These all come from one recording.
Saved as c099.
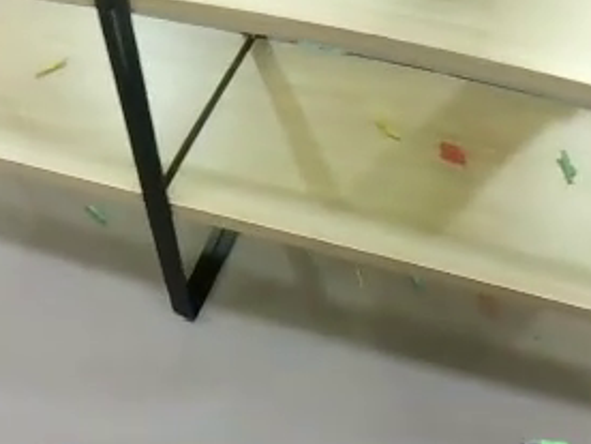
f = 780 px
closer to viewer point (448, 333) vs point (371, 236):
point (371, 236)
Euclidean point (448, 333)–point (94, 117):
35.2 cm
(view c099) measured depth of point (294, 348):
65.6 cm
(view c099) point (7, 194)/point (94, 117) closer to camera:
point (94, 117)
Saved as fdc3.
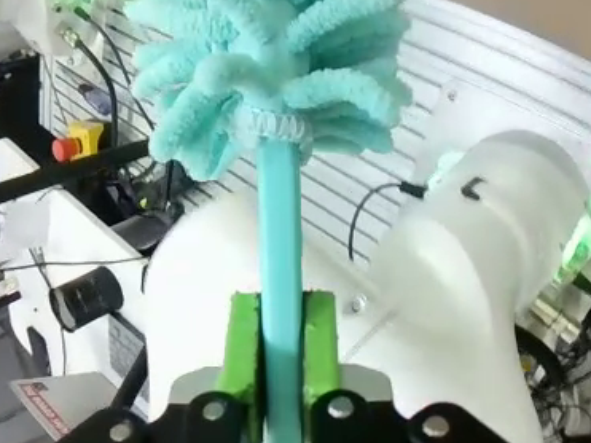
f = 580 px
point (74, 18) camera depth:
85.2 cm
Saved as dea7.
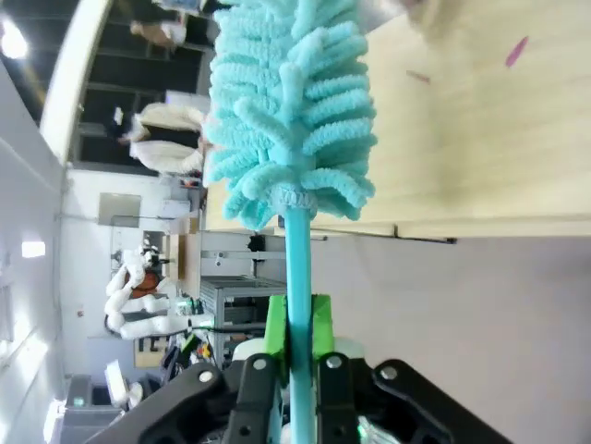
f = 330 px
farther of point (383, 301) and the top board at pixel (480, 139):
point (383, 301)
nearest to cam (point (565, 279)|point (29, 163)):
point (565, 279)
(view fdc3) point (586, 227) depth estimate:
50.7 cm
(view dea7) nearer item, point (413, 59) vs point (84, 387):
point (413, 59)
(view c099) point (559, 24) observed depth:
38.8 cm
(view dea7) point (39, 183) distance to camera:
371.0 cm
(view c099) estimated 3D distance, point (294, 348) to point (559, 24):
37.1 cm
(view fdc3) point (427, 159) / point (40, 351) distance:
107.6 cm
